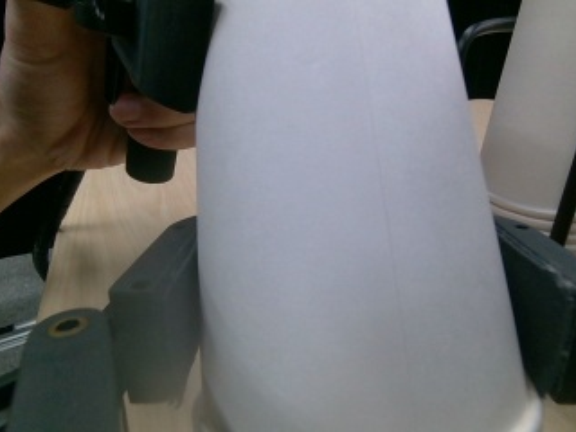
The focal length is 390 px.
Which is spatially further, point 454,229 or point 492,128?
point 492,128

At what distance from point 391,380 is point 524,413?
0.091ft

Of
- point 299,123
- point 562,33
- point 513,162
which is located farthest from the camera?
point 513,162

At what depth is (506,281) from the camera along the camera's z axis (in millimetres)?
77

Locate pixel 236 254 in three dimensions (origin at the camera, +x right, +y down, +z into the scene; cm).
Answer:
(-0.8, 0.6, 6.6)

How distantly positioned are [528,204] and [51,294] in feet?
0.850

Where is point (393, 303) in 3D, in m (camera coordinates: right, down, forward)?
(0.016, 0.014, 0.060)

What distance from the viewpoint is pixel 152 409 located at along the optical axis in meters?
0.158

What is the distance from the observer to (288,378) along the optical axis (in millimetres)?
61

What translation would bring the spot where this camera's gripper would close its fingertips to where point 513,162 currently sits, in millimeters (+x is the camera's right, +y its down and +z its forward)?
(86, -30, 58)

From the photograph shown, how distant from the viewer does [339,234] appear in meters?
0.060

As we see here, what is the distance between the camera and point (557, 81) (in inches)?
5.85

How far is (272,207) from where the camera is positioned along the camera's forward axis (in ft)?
0.204

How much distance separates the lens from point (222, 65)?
0.073 m

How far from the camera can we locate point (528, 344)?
7.1cm

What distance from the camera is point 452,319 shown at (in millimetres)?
62

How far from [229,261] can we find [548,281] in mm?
56

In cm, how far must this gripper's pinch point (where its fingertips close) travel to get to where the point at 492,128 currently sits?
12.2

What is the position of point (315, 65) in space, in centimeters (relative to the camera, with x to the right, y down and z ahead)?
(0.4, -2.3, 5.9)

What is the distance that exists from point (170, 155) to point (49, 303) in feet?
0.383

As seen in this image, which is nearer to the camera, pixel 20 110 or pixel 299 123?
pixel 299 123

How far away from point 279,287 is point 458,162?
0.037m

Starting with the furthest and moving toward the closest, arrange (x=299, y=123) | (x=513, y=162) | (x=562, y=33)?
(x=513, y=162) → (x=562, y=33) → (x=299, y=123)

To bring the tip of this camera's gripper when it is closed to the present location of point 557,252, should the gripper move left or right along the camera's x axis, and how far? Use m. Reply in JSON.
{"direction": "right", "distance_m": 0.036}

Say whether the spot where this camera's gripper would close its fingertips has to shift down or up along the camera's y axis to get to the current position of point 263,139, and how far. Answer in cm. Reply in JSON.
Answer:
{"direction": "up", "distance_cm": 1.8}
